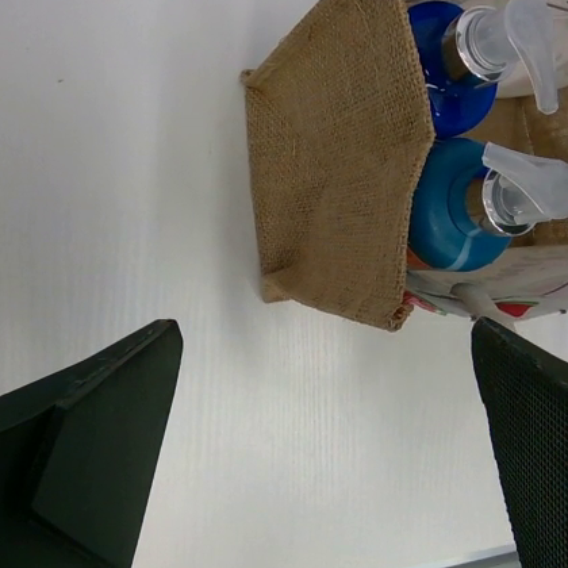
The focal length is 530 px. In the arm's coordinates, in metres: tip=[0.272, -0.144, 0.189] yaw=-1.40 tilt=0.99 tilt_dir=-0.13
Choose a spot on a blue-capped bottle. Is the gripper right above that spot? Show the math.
Blue-capped bottle: pixel (471, 48)
Where the gripper would land: (201, 311)
Gap right in the image: about 0.061 m
Gap up in the image: about 0.097 m
Image right, in the arm's axes = (cos(yaw), sin(yaw)) = (cos(-1.40), sin(-1.40)) = (0.170, -0.985)
Image up, in the arm's axes = (-sin(yaw), cos(yaw)) = (0.985, 0.170)
Move = gap right * image right + gap up * image up = 0.061 * (0.170, -0.985) + 0.097 * (0.985, 0.170) = (0.106, -0.044) m
New position = tip + move = (0.272, -0.144) + (0.106, -0.044) = (0.378, -0.188) m
Length of the move = sqrt(0.106^2 + (-0.044)^2) = 0.115 m
Lined up (within 0.02 m)? 0.115 >= 0.02, so no
